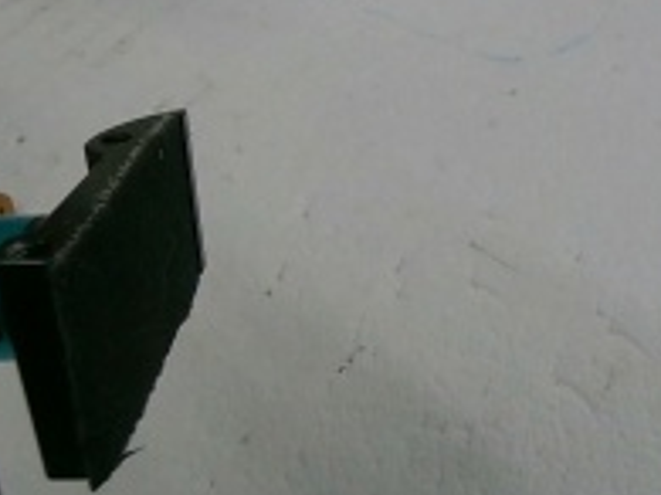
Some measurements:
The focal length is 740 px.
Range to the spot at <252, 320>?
~17.0cm

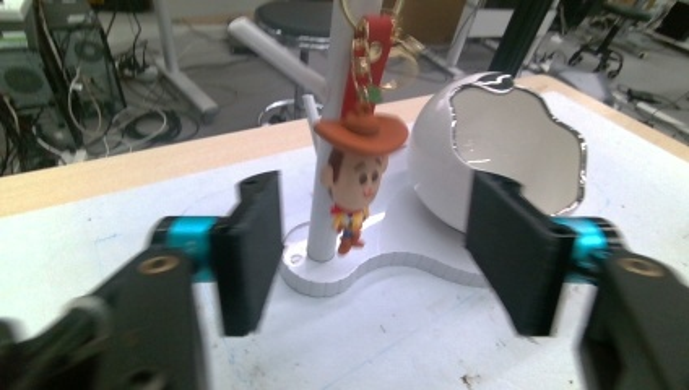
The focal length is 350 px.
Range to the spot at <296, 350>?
~21.3cm

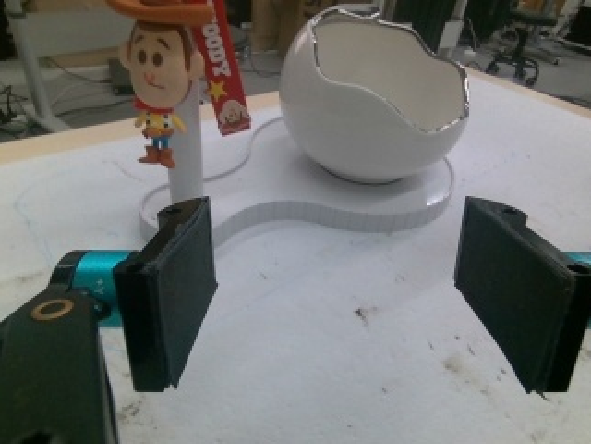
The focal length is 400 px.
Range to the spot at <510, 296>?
~8.6cm

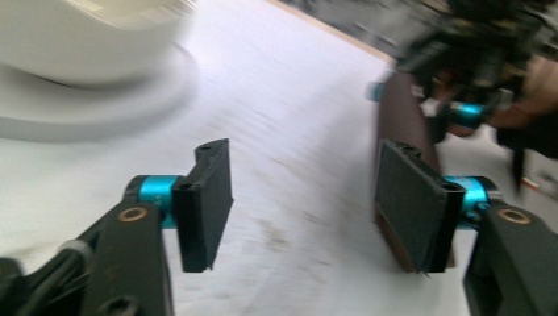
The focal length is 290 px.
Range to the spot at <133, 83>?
~20.8cm

